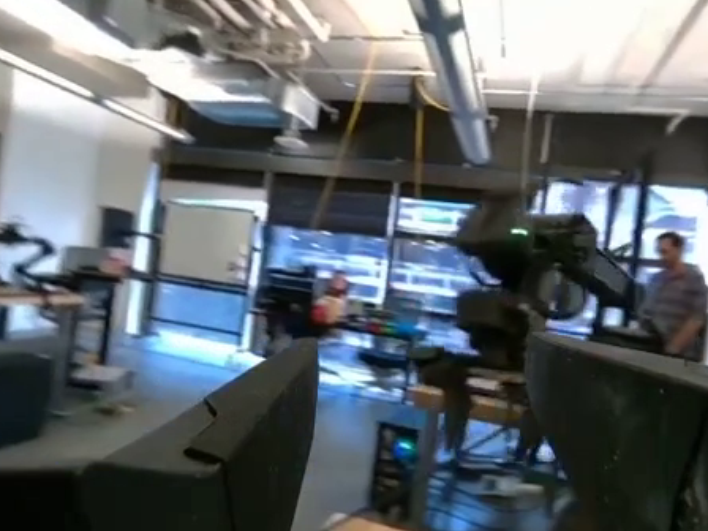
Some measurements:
(1) Estimate the distance from the camera to the surface at x=318, y=329.
Solution: Approximately 14.0 feet
(2) Let me know the depth of the surface at x=427, y=206.
Solution: Approximately 14.6 feet
(3) Which of these is closer to the viewer: the surface at x=120, y=267 or the surface at x=612, y=451?
Solution: The surface at x=612, y=451
(4) Estimate depth: the surface at x=98, y=422.
Solution: Approximately 11.0 feet
(5) What is the depth value of the surface at x=498, y=174?
Solution: Approximately 14.1 feet
